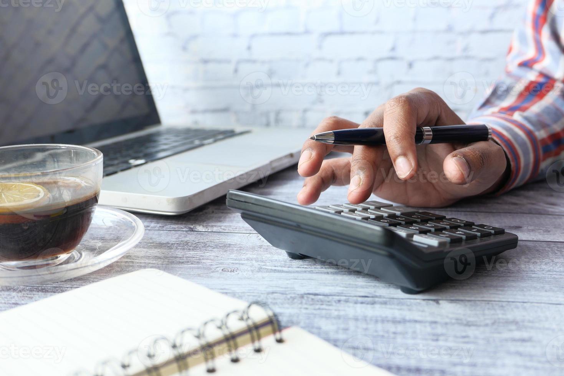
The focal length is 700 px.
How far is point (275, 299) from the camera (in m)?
0.396
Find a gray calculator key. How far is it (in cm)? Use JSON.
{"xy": [399, 210], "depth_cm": 46.2}
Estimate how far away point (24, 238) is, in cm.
42.0
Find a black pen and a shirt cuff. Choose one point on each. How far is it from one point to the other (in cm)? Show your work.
Black pen: pixel (420, 136), depth ≈ 50.2 cm
Shirt cuff: pixel (514, 147), depth ≈ 57.7 cm
Difference in the image plane ≈ 9.3 cm
Depth difference = 57.7 - 50.2 = 7.5 cm
Distance = √(difference in the image plane² + depth difference²) = √(9.3² + 7.5²) = 11.9 cm
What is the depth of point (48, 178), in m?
0.416
